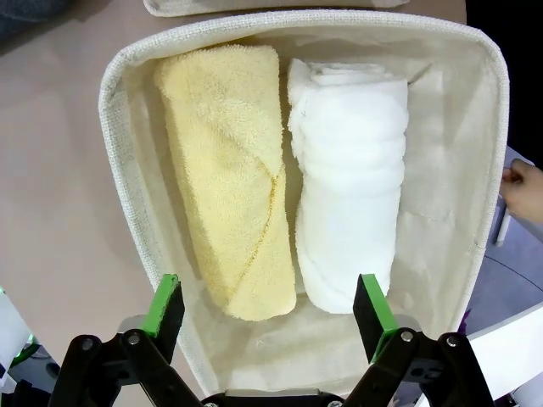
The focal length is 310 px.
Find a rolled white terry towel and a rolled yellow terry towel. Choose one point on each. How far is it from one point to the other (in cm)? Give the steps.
Rolled white terry towel: at (351, 187), depth ~ 19.5 cm
Rolled yellow terry towel: at (226, 170), depth ~ 18.5 cm
Offset across the image ~ 8.0 cm
Depth offset = 19.5 - 18.5 = 1.0 cm
Distance = sqrt(offset across the image**2 + depth offset**2) = sqrt(8.0**2 + 1.0**2) = 8.1 cm
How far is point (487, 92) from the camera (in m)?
0.155
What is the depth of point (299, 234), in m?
0.248
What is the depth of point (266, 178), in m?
0.195
